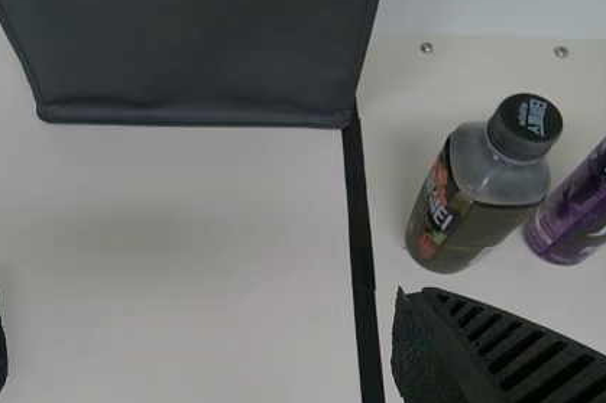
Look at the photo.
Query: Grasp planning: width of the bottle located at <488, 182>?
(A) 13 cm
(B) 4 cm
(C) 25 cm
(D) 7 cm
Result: (D) 7 cm
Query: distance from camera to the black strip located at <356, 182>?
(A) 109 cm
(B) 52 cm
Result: (B) 52 cm
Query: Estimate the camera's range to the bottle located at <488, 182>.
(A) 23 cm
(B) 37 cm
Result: (B) 37 cm
